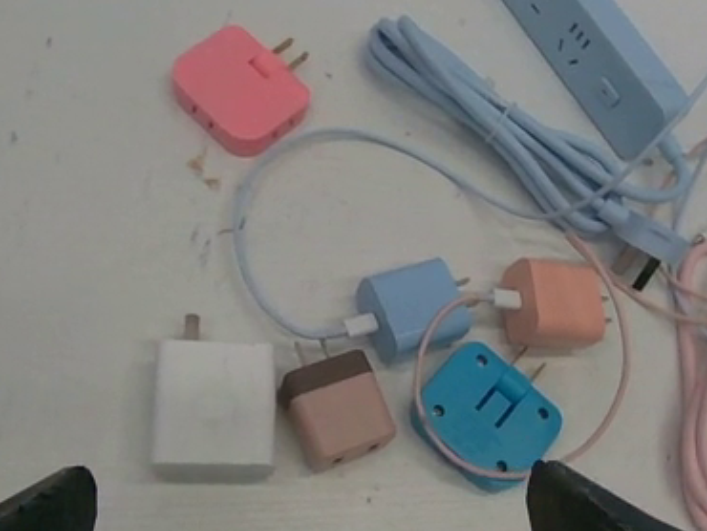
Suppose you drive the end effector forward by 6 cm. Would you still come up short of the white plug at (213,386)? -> yes
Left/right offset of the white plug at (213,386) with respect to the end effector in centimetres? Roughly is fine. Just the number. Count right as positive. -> -5
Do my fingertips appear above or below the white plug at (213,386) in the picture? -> below
